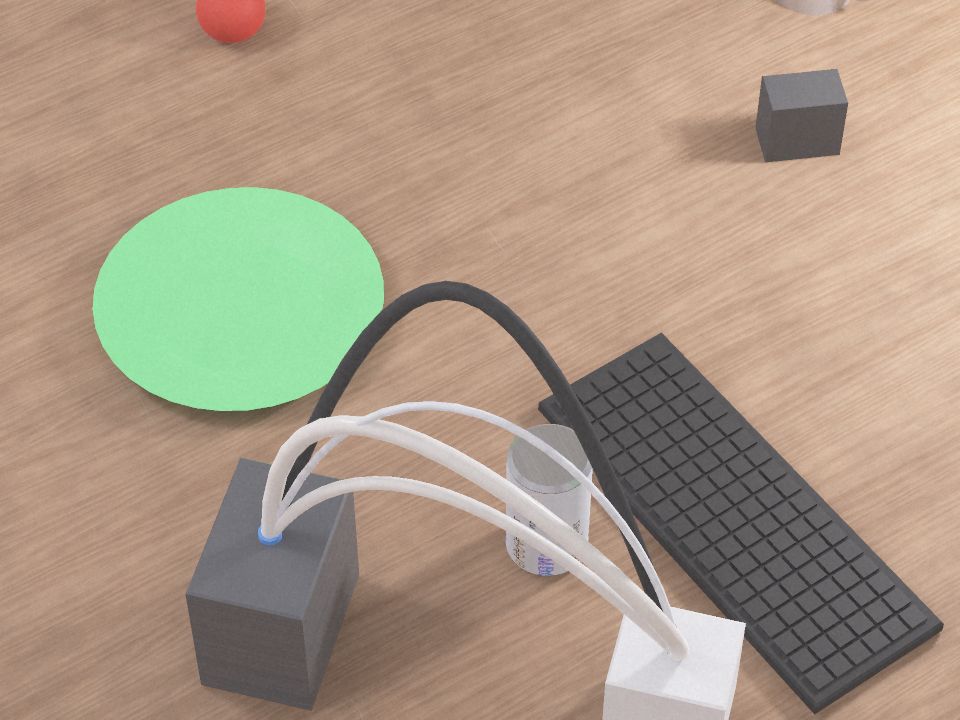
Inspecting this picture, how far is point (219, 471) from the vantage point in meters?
2.030

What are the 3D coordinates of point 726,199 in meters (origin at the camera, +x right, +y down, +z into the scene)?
(0.221, -0.144, 2.216)

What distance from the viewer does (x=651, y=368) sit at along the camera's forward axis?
81.70 inches

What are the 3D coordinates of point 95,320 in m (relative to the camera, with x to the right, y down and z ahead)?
(-0.328, -0.034, 2.105)

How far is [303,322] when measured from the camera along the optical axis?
6.965ft

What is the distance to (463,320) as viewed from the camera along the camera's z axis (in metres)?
2.129

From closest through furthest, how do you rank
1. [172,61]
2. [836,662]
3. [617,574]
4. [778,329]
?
[617,574] < [836,662] < [778,329] < [172,61]

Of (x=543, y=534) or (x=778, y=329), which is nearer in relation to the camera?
(x=543, y=534)

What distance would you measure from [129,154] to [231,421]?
1.063 ft

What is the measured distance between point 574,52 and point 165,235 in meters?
0.438

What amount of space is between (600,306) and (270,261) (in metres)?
0.292

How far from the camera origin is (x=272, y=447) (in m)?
2.045

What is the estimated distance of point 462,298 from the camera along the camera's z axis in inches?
65.04

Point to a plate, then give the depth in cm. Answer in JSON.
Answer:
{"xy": [236, 298], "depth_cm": 214.0}

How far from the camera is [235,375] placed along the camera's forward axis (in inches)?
82.08

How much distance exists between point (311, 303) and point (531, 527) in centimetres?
34.1

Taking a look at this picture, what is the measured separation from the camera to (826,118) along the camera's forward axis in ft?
7.244

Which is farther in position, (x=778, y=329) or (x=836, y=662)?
(x=778, y=329)
